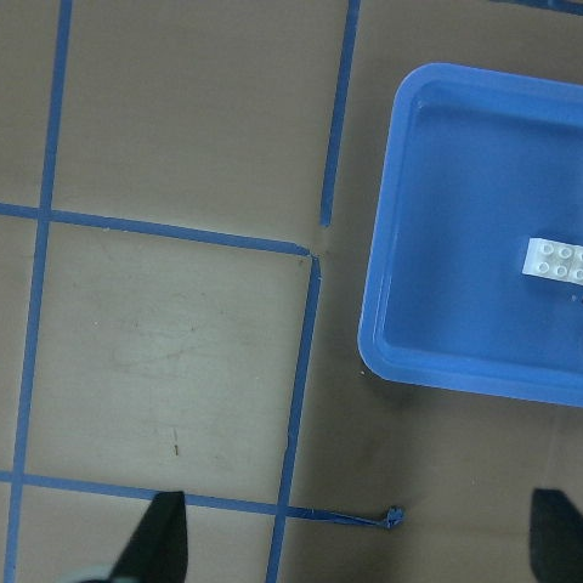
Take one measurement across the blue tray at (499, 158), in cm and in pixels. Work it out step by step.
Physical span ~ 26.6 cm
Opposite edges: (527, 399), (569, 85)
Apparent span = sqrt((569 - 527)**2 + (399 - 85)**2) = 317 px
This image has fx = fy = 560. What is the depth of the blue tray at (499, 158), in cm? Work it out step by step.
Depth = focal length * physical span / apparent span = 560 * 26.6 / 317 = 47.0 cm
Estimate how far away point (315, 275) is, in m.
0.51
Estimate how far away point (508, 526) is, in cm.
52.8
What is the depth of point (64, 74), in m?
0.49
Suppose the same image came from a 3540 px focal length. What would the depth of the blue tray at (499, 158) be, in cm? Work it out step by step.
Depth = focal length * physical span / apparent span = 3540 * 26.6 / 317 = 297.0 cm
